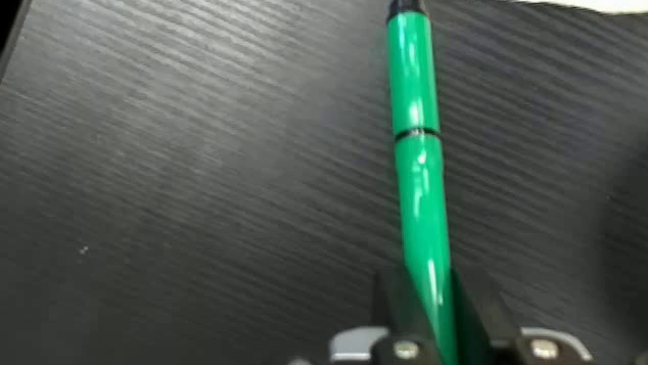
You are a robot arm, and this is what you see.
<question>In this picture, how far from the camera is the spot at column 379, row 295? Report lengths in cm.</question>
<answer>15.8 centimeters</answer>
<question>Figure out whether the spot at column 285, row 349 or the spot at column 417, row 25 is nearer the camera.</question>
<answer>The spot at column 417, row 25</answer>
<question>How far does the camera sit from the spot at column 291, row 169? Report lengths in cm.</question>
<answer>25.3 centimeters</answer>
<question>If I'm looking through this camera, how far away is the spot at column 603, row 89? Report lengths in cm.</question>
<answer>25.3 centimeters</answer>
<question>What depth would a depth sensor at the camera report for the spot at column 195, row 109? Report lengths in cm.</question>
<answer>25.1 centimeters</answer>
<question>I want to know how far the spot at column 109, row 8 is from the spot at column 379, row 295. Report lengths in cm.</question>
<answer>14.6 centimeters</answer>
